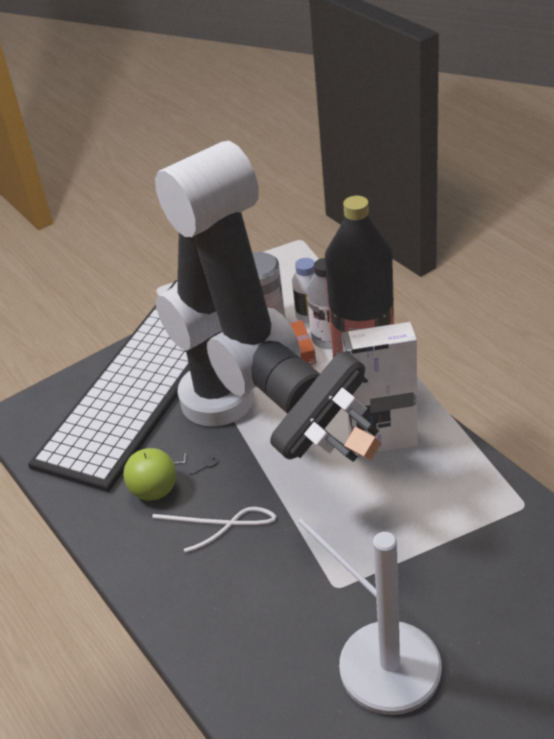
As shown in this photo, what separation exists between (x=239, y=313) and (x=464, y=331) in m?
1.513

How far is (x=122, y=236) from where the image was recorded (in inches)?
123.04

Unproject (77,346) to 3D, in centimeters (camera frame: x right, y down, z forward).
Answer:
(-54.1, -6.4, 275.5)

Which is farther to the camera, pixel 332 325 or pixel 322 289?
pixel 322 289

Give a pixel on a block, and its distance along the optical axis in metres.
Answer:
(363, 444), 1.143 metres

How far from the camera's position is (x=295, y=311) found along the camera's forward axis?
1593mm

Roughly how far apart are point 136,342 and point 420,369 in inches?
45.08

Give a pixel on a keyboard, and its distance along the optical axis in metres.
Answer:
(117, 410), 1.460 metres

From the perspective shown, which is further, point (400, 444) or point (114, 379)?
point (114, 379)

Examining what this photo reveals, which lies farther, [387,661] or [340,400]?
[340,400]

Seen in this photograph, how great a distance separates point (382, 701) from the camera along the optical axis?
109.0 cm

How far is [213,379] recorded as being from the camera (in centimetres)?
140.5

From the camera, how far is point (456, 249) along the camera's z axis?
2.911 metres

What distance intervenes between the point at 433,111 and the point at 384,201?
348 millimetres

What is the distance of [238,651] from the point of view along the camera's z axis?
3.833ft

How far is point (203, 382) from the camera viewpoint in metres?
1.412

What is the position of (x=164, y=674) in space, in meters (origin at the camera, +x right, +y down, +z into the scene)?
(-0.128, 0.347, 1.156)

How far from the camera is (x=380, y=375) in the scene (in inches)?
50.43

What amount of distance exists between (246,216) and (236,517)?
6.397 ft
